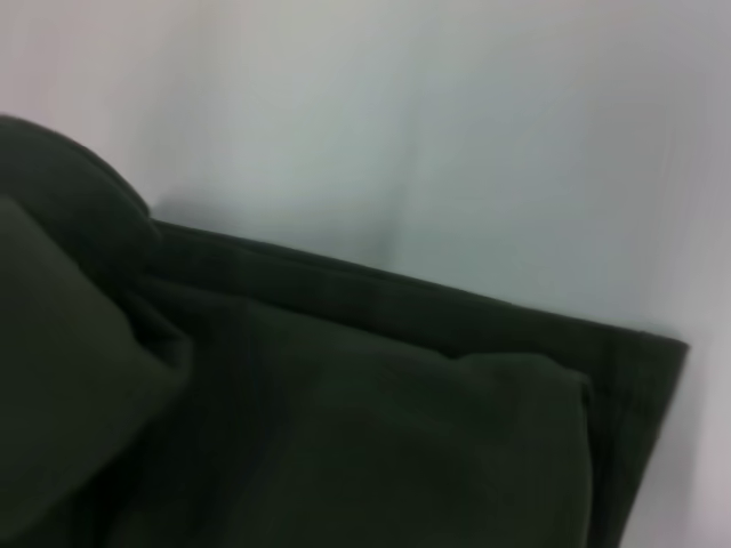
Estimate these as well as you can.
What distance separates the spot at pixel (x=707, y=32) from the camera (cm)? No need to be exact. 22 cm
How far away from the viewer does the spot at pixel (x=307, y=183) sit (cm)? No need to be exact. 29 cm
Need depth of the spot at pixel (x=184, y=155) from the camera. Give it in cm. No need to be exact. 34 cm
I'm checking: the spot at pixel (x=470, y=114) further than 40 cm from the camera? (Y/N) N
